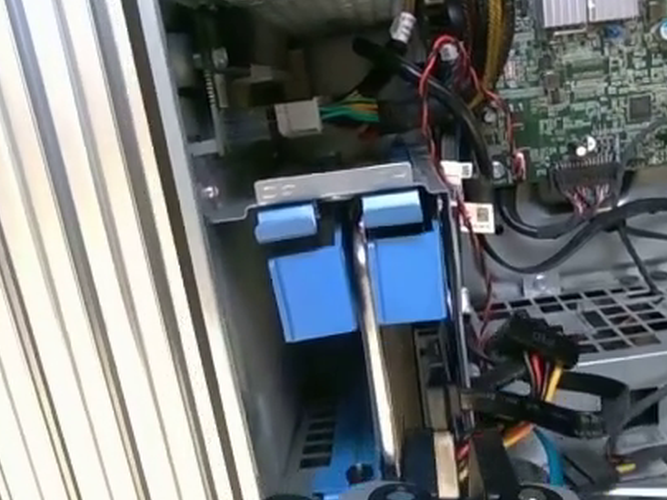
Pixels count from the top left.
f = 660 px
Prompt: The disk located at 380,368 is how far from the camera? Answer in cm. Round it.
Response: approximately 21 cm

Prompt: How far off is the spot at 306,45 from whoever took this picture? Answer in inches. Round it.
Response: approximately 12 in

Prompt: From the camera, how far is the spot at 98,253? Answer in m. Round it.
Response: approximately 0.36 m

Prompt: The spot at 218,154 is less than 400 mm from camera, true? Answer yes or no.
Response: yes

